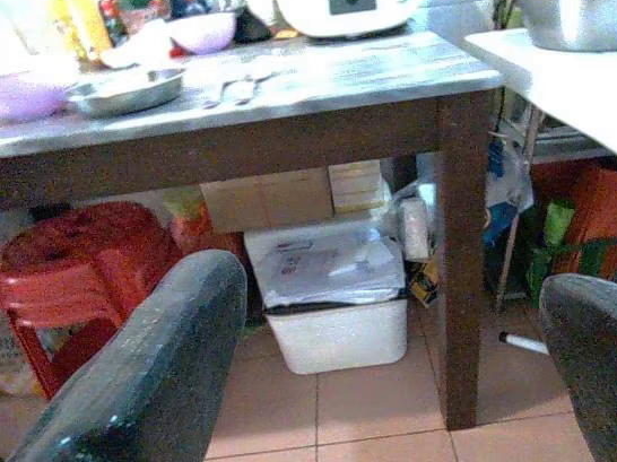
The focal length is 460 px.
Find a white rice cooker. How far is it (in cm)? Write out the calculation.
Pixel: (322, 10)
Endpoints: (280, 10), (415, 10)
Span in the image = 415 - 280 = 135 px
True span ≈ 25.0 cm
Depth = focal length · true span / span in the image = 460 · 25.0 / 135 = 85.2 cm
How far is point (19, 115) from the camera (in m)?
0.59
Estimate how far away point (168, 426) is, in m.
0.06
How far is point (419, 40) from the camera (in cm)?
77.4
